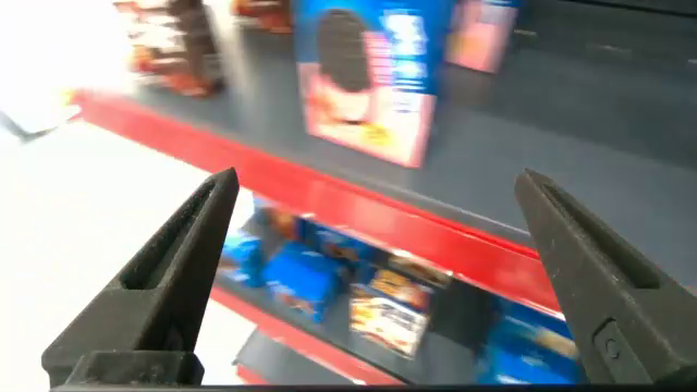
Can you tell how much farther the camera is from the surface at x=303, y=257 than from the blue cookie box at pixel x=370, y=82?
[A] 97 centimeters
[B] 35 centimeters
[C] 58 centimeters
B

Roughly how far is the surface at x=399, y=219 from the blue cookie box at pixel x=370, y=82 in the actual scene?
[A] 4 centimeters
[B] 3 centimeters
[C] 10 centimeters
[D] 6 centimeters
C

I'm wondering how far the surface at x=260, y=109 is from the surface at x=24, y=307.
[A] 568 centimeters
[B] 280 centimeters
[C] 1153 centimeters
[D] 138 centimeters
D

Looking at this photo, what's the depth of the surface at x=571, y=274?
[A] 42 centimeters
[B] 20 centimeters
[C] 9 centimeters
C

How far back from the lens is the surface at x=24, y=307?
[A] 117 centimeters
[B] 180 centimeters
A

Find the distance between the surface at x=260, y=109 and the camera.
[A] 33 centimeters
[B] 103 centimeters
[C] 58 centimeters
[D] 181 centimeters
A

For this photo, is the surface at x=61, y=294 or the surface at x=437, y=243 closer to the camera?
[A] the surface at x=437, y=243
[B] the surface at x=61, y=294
A

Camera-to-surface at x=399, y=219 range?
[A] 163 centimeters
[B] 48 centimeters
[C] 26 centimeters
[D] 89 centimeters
C

